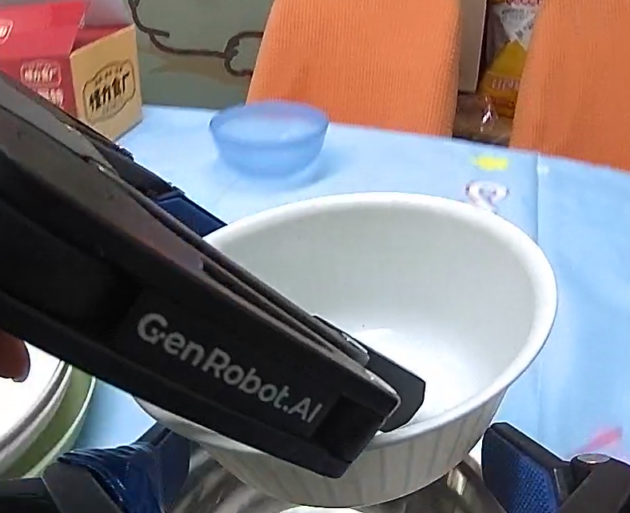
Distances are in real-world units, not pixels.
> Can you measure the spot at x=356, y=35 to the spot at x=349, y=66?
54 mm.
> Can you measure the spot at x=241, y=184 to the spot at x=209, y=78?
1335 mm.
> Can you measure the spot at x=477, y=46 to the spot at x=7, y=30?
945 mm.
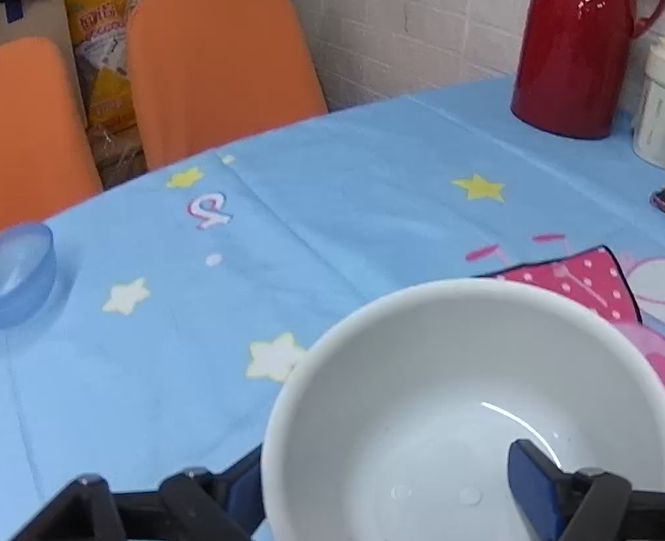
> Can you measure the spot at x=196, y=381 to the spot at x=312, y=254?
133 mm.
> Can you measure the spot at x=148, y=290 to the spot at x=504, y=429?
286 mm.
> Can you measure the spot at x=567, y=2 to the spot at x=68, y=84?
767 mm.
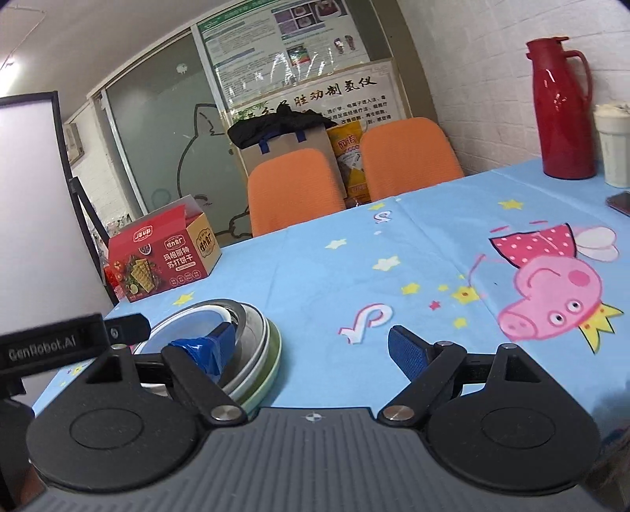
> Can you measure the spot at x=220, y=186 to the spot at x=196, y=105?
510 mm.
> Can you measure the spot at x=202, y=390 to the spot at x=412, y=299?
272 mm.
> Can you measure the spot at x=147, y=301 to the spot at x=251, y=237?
1208 mm.
